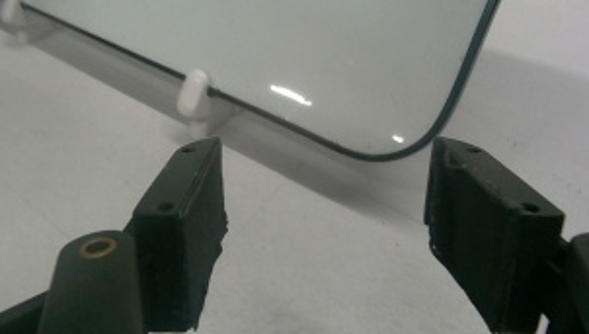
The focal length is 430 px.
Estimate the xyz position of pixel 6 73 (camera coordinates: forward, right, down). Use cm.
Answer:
(26.6, -18.5, -6.0)

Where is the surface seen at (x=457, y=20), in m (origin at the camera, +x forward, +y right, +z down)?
(0.157, 0.061, -0.055)

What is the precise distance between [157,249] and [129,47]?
0.19 meters

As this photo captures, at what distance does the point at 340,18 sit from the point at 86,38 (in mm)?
203

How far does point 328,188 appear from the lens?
0.20 m

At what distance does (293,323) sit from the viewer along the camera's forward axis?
160 mm

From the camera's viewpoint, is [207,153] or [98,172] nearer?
[207,153]

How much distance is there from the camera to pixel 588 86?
0.24 m

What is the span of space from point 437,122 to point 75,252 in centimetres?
13.6

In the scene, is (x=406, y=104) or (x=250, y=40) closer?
(x=406, y=104)

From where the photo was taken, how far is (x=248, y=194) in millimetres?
199

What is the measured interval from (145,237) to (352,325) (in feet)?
0.36

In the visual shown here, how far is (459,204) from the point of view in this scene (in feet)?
0.29

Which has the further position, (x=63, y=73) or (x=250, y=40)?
(x=63, y=73)

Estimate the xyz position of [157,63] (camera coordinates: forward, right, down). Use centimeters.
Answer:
(22.1, -7.3, -5.5)

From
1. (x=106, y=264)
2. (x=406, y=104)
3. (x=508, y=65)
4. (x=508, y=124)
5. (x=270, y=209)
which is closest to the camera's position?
(x=106, y=264)

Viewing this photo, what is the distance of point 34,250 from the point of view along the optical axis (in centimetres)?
18.0

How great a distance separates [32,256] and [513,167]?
22.2cm

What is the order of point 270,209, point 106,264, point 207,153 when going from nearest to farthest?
1. point 106,264
2. point 207,153
3. point 270,209

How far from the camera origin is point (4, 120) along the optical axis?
0.24 m

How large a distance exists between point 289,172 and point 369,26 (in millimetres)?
78

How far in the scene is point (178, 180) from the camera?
0.264 ft

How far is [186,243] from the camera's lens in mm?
71
